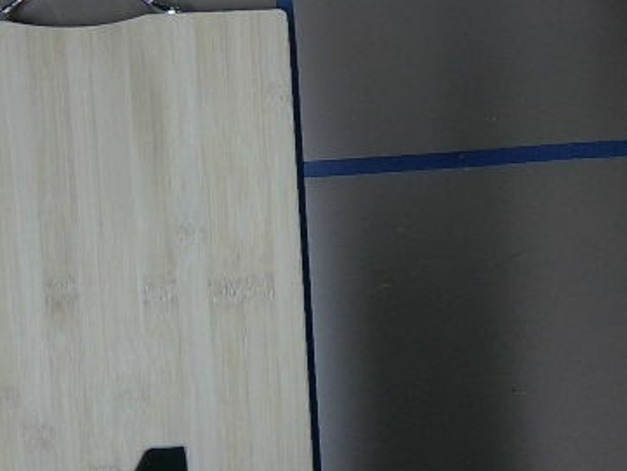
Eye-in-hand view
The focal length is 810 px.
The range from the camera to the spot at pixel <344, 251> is 19 in.
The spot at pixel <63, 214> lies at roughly 19 in from the camera.
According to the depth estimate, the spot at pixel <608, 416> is 20 in from the camera.
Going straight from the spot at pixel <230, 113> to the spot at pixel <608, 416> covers 12 in.
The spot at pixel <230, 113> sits 18 in from the camera.
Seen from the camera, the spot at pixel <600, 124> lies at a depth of 19 in.
